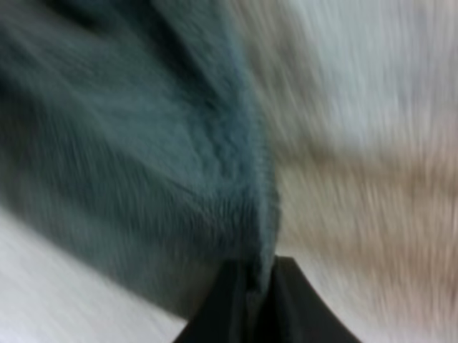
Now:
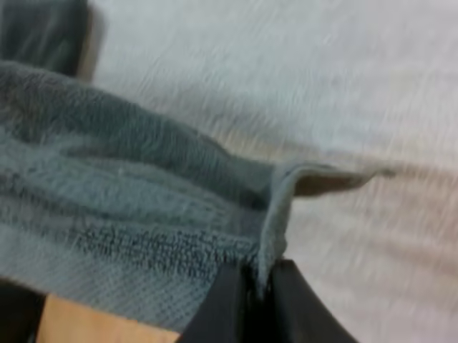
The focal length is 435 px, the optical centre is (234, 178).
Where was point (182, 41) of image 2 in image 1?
out of view
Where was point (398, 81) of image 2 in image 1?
out of view
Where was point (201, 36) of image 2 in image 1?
out of view
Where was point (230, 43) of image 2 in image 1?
out of view
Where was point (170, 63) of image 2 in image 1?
out of view
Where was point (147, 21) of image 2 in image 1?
out of view
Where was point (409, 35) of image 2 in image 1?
out of view
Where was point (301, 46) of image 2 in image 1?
out of view
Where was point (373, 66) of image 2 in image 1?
out of view
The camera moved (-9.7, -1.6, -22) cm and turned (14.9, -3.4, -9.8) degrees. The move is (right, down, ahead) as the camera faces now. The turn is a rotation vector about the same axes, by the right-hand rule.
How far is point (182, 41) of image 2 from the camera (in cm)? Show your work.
In image 1: out of view, so can't triangulate
Estimated depth ≈ 46.7 cm
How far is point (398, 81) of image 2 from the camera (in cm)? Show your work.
In image 1: out of view, so can't triangulate
Estimated depth ≈ 38.0 cm
